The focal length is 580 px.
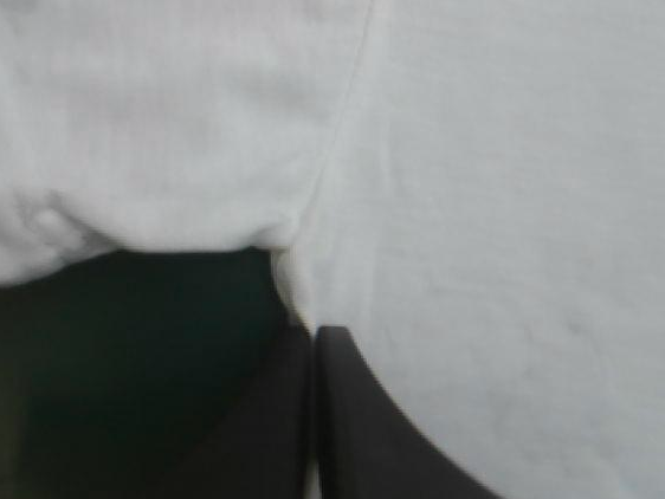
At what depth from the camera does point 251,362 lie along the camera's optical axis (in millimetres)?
117

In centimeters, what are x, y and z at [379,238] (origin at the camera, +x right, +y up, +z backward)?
(1.0, 0.2, -12.5)

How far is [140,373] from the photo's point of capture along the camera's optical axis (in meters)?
0.114

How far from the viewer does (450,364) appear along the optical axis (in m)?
0.127

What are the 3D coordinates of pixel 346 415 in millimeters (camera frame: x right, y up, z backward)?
(2, -24, -85)

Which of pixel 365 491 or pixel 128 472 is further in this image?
pixel 128 472

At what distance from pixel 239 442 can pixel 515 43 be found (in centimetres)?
10.6

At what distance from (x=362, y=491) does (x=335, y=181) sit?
0.069 m

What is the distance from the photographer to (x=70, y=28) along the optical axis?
11.3 cm

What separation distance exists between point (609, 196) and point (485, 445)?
0.203 ft

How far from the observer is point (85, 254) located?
111 mm

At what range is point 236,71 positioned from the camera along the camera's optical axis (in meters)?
0.117

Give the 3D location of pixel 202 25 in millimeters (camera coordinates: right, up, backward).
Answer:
(-27, 46, -118)

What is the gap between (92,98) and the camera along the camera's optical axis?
0.112m

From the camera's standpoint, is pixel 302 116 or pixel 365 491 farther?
pixel 302 116

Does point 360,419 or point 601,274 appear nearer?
point 360,419

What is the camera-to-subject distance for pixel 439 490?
67mm

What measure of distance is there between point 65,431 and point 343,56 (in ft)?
0.306

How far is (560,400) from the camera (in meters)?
0.132

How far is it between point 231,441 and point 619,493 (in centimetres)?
9.8

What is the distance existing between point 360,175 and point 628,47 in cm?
7.1
